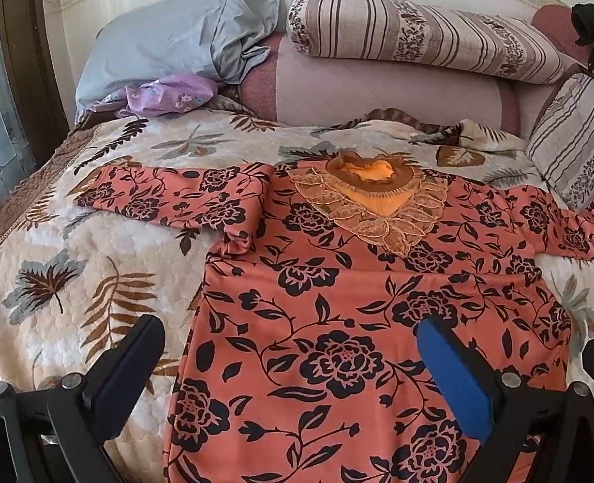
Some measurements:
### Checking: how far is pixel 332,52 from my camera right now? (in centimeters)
about 56.2 cm

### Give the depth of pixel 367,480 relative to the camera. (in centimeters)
about 17.9 cm

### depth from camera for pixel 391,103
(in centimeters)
about 62.6 cm

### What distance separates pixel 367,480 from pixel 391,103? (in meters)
about 0.704 m

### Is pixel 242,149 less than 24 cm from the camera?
no

